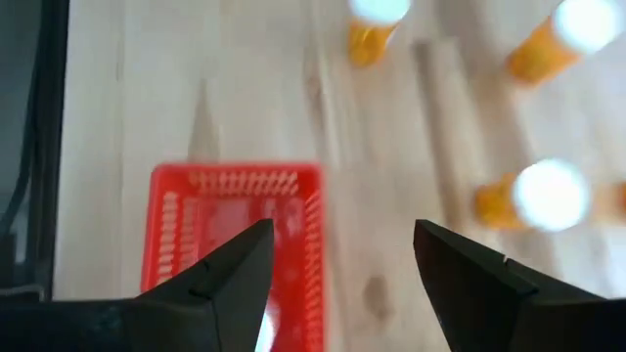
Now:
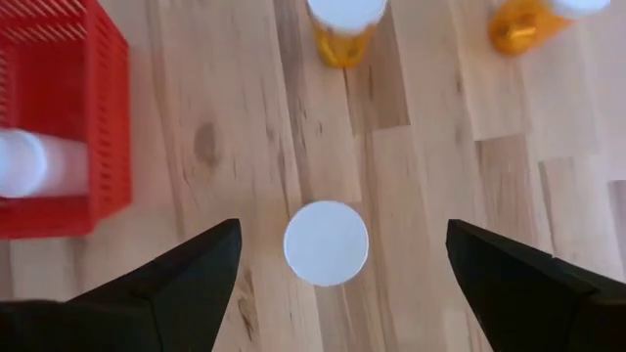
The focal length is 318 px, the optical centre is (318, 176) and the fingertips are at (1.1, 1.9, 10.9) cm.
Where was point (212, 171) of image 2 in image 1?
[382, 323]
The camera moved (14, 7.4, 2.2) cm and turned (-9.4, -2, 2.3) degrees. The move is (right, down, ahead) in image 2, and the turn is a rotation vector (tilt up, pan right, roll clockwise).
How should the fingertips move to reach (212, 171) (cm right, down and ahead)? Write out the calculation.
Match in image 1: (382, 323)
Lens distortion: small
Without the rotation = (382, 323) rotated by (9.4, 2, -2.3) degrees = (394, 262)
Disparity in x = 394 − 212 = 182 px
Pixels from centre = 394 − 318 = 76 px
Depth = (focal length × move right − pixels from centre × move ahead) ÷ disparity = (318 × 14 − 76 × 2.2) ÷ 182 = (4452 − 167.2) ÷ 182 = 4284.8 ÷ 182 = 23.5 cm
Right of the camera = (x − centre x) × depth ÷ focal length = (212 − 318) × 23.5 ÷ 318 = -7.8 cm
Down from the camera = (y − centre y) × depth ÷ focal length = (171 − 176) × 23.5 ÷ 318 = -0.4 cm
Offset = (right, down, depth) − fingertips = (-7.8, -0.4, 23.5) − (1.1, 1.9, 10.9) = (-8.9, -2.3, 12.6) cm
If I closed now, would that point be between the fingertips? no
